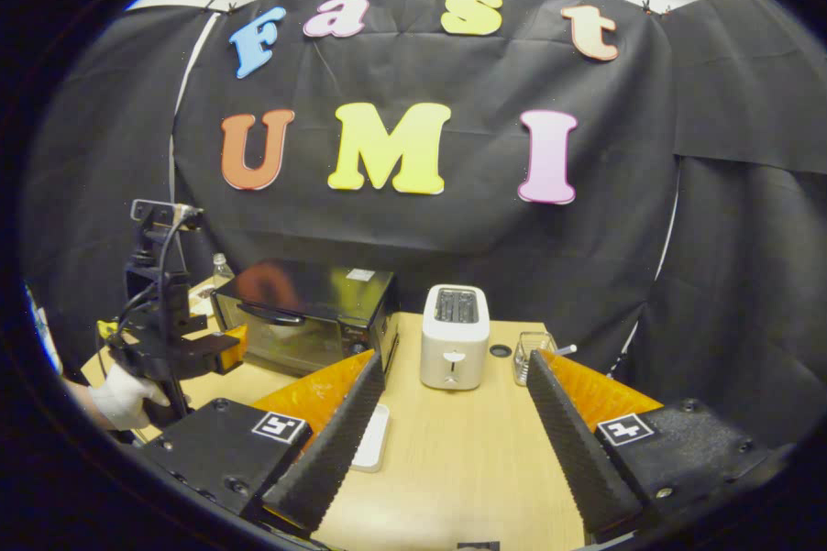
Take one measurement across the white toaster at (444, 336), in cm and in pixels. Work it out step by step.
Actual size ~ 11.9 cm
Edges: (421, 335), (488, 338)
Size in the image = sqrt((488 - 421)**2 + (338 - 335)**2) = 67 px
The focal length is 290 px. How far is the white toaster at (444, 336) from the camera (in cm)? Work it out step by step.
Depth = focal length * actual size / size in the image = 290 * 11.9 / 67 = 51.5 cm
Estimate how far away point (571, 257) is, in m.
0.833
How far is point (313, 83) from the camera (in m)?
0.757
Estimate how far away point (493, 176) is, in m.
0.801
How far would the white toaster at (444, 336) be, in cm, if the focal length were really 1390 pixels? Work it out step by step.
Depth = focal length * actual size / size in the image = 1390 * 11.9 / 67 = 246.9 cm
